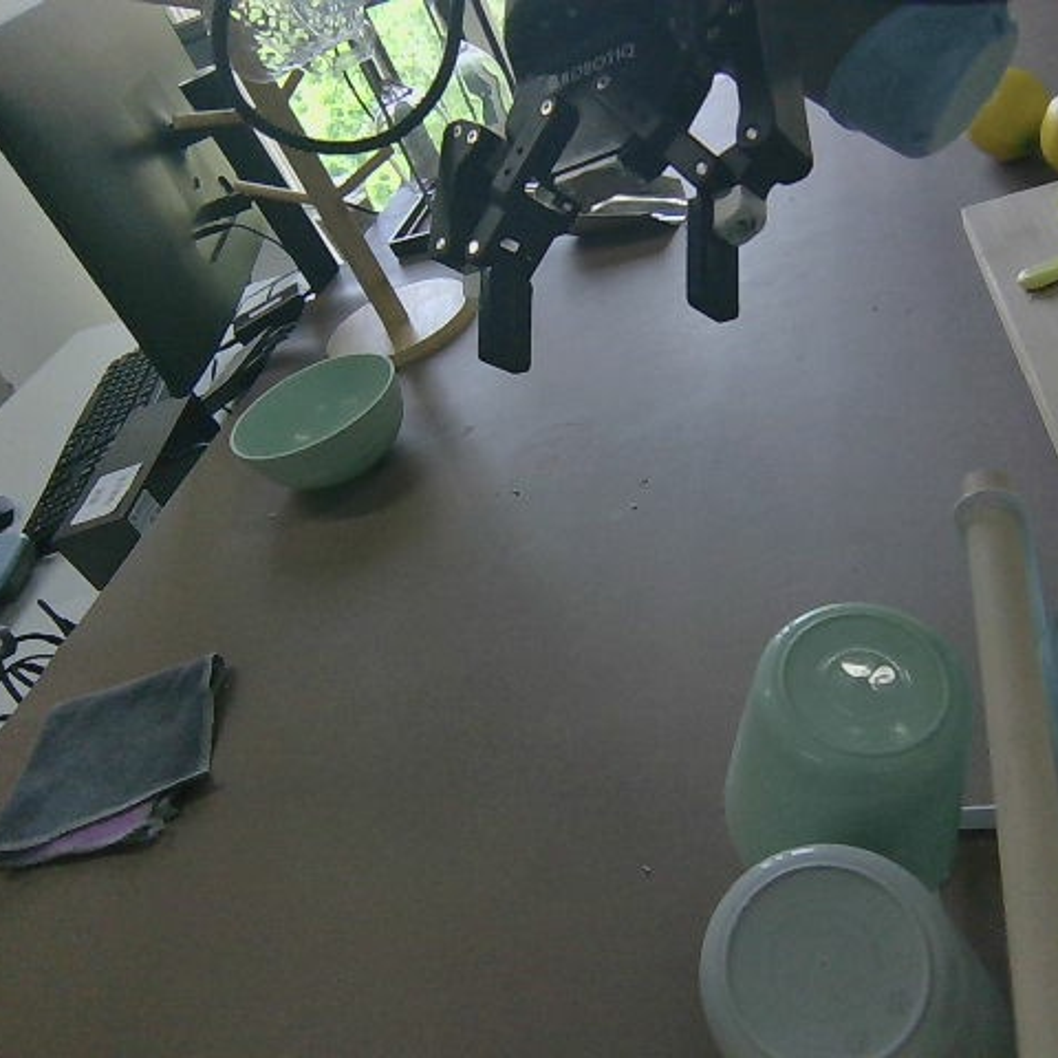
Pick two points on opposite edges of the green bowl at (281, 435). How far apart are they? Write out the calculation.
Physical span ~ 12.8 cm
Edge pixels: (240, 458), (400, 394)
Apparent span = sqrt((400 - 240)**2 + (458 - 394)**2) = 172 px
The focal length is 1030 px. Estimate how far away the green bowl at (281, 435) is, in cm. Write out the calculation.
Depth = focal length * physical span / apparent span = 1030 * 12.8 / 172 = 76.7 cm
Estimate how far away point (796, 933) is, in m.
0.223
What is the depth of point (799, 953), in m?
0.220
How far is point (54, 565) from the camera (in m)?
1.013
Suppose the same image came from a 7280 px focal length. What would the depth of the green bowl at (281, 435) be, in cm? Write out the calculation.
Depth = focal length * physical span / apparent span = 7280 * 12.8 / 172 = 541.8 cm
